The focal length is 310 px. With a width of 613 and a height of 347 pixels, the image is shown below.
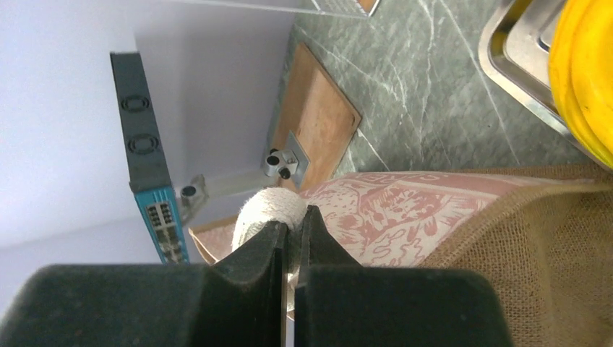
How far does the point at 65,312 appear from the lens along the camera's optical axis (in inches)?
1.18

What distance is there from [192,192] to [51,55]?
1.028 feet

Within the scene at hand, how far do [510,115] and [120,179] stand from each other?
0.80 meters

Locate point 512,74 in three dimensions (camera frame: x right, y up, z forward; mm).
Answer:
(187, 91, 289)

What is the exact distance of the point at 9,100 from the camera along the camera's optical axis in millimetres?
510

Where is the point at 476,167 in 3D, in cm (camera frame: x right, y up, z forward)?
(18.0, 0.5, 34.2)

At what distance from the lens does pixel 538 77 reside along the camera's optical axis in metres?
0.27

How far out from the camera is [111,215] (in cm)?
83.4

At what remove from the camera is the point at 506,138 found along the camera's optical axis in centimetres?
30.9

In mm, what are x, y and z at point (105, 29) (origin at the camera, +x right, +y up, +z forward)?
(-326, 225, 489)

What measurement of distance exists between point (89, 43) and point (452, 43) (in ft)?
1.76

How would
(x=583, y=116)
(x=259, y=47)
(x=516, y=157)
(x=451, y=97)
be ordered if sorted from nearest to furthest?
1. (x=583, y=116)
2. (x=516, y=157)
3. (x=451, y=97)
4. (x=259, y=47)

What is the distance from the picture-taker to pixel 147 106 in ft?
1.48

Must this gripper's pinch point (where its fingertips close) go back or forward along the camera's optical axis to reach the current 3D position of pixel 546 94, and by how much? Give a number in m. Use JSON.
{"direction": "forward", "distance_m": 0.120}

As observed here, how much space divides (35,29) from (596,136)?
2.171 ft

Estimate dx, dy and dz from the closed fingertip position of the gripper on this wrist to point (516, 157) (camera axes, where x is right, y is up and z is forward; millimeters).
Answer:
(205, 33, 154)

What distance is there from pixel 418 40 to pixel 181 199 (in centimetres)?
50.0

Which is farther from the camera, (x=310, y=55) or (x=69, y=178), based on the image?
(x=69, y=178)

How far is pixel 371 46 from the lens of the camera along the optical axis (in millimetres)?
447

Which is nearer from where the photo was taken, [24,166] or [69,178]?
[24,166]

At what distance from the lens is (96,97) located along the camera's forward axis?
570 mm

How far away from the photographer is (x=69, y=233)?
802 mm

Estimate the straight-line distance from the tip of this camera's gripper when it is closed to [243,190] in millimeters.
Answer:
542

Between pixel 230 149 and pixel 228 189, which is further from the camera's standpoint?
pixel 230 149

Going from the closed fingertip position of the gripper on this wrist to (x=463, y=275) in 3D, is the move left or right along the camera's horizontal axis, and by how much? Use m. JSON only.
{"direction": "right", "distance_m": 0.022}

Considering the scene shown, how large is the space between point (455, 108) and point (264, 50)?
439 mm

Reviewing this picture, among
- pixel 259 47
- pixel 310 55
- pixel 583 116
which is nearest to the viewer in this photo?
pixel 583 116
